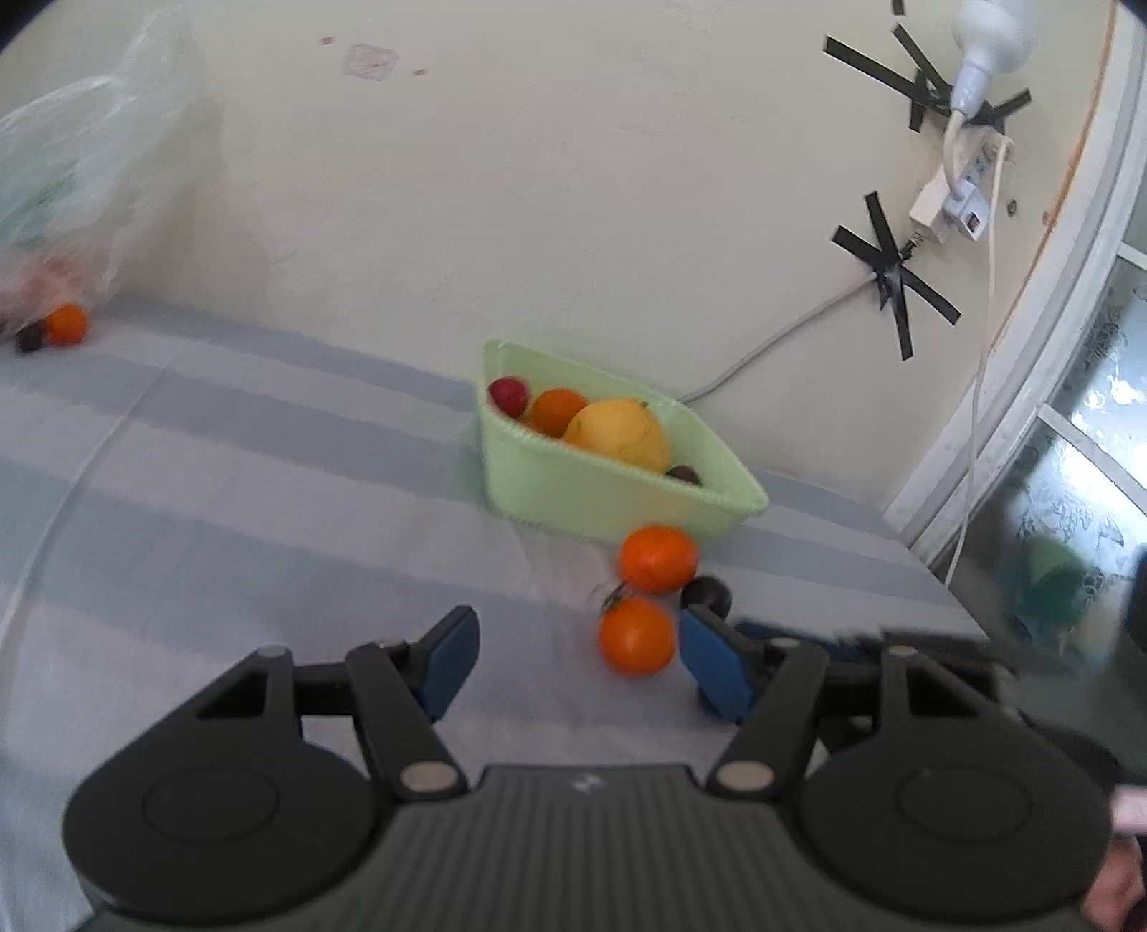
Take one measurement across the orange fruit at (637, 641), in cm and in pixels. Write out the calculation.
Actual span ~ 3.1 cm
Edges: (637, 597), (637, 675)
Apparent span = 675 - 597 = 78 px
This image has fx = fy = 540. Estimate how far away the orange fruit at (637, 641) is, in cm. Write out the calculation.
Depth = focal length * actual span / apparent span = 540 * 3.1 / 78 = 21.5 cm
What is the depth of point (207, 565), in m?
0.156
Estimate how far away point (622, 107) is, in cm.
31.0
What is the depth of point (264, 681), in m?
0.079
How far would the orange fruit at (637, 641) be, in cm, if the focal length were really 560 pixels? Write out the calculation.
Depth = focal length * actual span / apparent span = 560 * 3.1 / 78 = 22.3 cm
